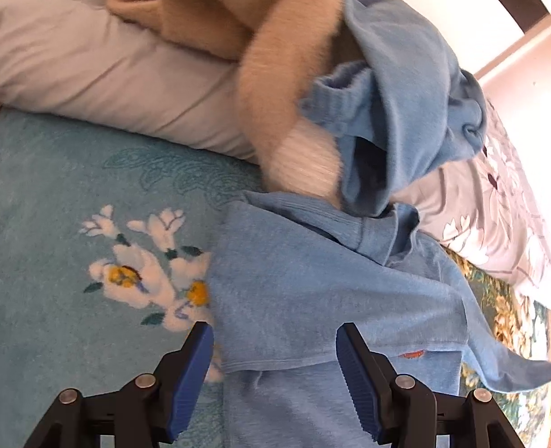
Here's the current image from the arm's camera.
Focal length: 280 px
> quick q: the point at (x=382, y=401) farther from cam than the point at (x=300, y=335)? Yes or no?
No.
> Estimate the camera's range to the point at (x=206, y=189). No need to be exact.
The distance between the lens and the point at (x=206, y=189) is 24 centimeters.
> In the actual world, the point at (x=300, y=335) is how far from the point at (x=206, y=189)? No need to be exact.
The vector from the point at (x=300, y=335) to the point at (x=206, y=189) has a length of 15 centimeters.
